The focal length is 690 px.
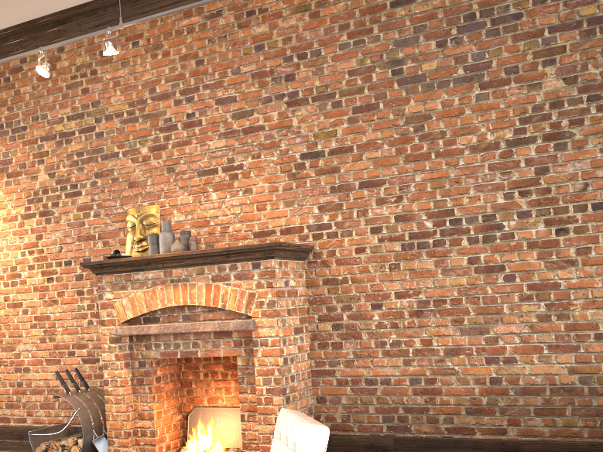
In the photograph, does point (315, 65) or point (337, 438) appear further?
point (315, 65)

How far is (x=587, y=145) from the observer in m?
4.96

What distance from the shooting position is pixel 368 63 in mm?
5747

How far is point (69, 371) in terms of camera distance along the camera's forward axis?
22.8 ft

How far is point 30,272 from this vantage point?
725 cm

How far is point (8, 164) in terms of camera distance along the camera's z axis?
7.48 meters

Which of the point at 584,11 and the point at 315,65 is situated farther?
the point at 315,65

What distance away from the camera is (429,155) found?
5.46m

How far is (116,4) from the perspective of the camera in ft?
22.3

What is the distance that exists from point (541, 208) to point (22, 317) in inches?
210

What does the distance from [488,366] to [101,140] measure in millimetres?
4288

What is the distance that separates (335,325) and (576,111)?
2.44 metres

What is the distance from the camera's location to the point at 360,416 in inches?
218

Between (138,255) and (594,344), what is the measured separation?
13.3ft

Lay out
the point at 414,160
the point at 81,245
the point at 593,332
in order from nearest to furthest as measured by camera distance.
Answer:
1. the point at 593,332
2. the point at 414,160
3. the point at 81,245

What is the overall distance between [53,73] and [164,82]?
4.61 ft

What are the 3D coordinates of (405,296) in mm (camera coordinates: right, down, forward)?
(835, 565, 5446)

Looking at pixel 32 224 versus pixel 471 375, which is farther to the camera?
pixel 32 224

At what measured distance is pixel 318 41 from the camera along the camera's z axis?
5.96 m

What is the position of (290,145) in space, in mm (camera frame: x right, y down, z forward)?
(-91, -682, 6004)

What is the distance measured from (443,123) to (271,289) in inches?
72.9

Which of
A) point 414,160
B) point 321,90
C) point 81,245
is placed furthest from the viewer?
point 81,245

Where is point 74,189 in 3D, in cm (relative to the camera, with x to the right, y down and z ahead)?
(-229, -36, 705)
